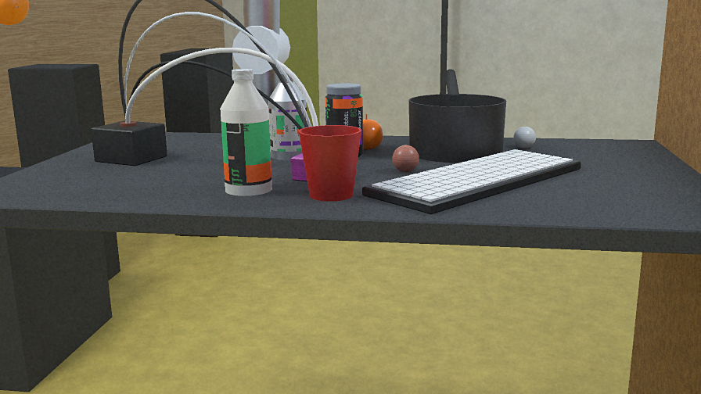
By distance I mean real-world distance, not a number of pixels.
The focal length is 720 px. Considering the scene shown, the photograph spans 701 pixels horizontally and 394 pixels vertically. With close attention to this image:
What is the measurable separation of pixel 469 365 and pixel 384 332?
0.33 meters

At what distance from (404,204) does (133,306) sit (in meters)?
1.87

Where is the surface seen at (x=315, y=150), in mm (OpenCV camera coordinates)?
(-47, -63, 962)

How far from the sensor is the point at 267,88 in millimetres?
1367

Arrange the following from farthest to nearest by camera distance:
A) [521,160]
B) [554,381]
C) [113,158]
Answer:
[554,381]
[113,158]
[521,160]

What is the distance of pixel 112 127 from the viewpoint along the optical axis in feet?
4.06

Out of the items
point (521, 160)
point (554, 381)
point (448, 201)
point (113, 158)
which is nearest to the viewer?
point (448, 201)

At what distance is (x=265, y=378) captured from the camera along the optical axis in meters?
2.07

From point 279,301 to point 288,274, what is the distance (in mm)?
269

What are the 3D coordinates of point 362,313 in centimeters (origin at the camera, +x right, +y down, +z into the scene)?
(4.2, 40.7, 249.1)

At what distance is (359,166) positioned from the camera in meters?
1.19

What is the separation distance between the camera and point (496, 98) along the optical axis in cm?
129.0

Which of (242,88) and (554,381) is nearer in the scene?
(242,88)

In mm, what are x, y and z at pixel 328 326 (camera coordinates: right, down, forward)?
(-72, 434, 2399)

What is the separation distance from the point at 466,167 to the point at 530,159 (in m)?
0.12

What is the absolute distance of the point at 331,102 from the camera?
4.010ft

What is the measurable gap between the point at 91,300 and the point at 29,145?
67.6 centimetres

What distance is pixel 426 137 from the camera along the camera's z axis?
1.22 m

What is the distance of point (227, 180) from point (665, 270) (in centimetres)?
80.0

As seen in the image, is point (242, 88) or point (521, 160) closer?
point (242, 88)

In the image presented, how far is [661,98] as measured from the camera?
1341 millimetres

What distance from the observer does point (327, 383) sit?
2.04 meters

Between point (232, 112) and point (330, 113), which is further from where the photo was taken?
point (330, 113)
